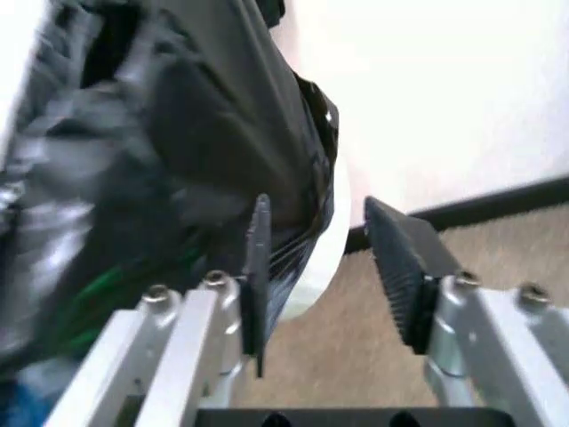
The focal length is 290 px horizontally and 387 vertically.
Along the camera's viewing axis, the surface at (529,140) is 490 mm out.
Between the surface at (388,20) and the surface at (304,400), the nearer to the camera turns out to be the surface at (388,20).
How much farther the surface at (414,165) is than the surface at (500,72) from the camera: 101 mm.
